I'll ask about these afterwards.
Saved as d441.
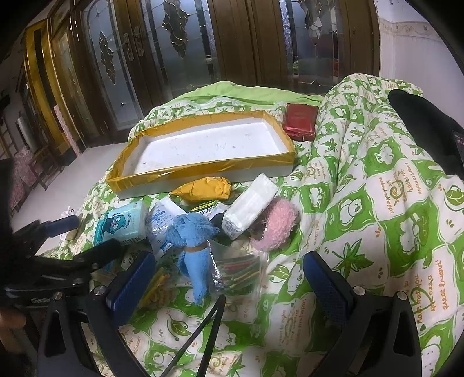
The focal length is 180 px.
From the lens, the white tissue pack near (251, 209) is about fifteen centimetres away.
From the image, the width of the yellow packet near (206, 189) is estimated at three centimetres.
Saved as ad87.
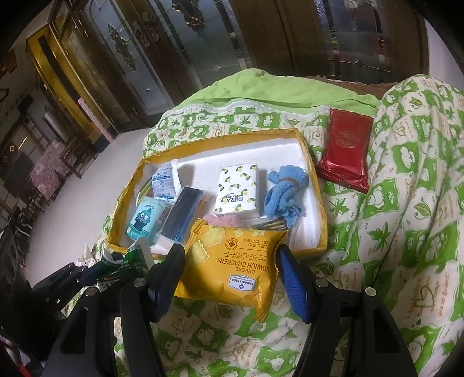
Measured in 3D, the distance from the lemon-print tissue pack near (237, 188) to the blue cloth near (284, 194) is six centimetres.
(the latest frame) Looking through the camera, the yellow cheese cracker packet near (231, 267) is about ten centimetres away.
